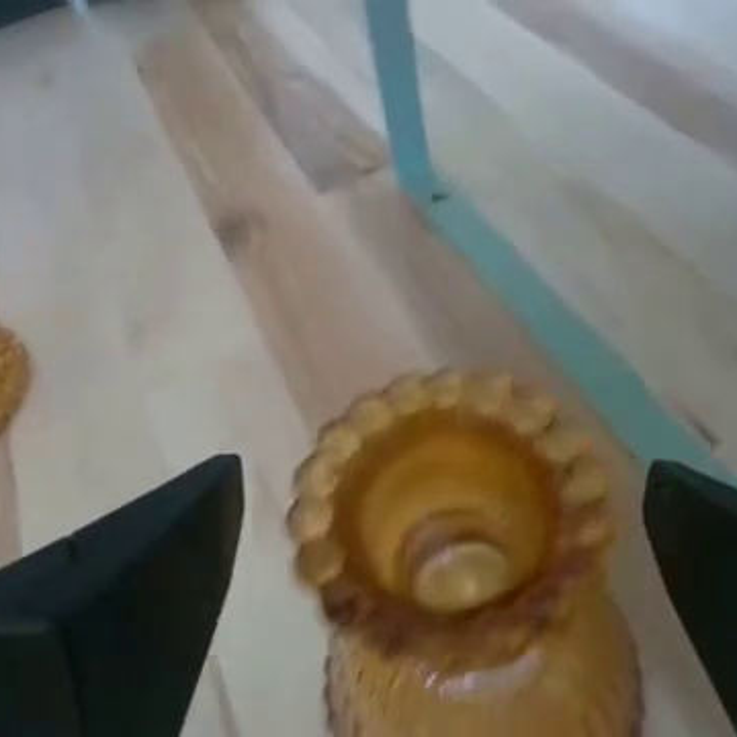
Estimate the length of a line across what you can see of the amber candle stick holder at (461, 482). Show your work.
Actual size ≈ 3.5 cm
Opposite edges: (311, 587), (609, 543)
Size in the image = √((609 − 311)² + (587 − 543)²) = 301 px
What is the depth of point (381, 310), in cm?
22.1
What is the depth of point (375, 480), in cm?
8.5
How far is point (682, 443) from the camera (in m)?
0.176
